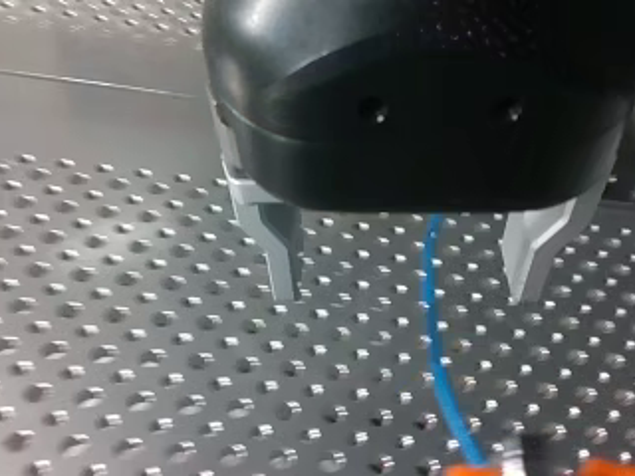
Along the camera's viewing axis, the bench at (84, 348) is 27 centimeters out.
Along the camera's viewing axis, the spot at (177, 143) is 35 centimeters out.
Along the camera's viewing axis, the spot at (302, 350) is 27 centimeters out.
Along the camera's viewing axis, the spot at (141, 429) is 24 centimeters out.
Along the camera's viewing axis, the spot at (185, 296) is 29 centimeters out.
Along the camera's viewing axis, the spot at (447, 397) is 27 centimeters out.
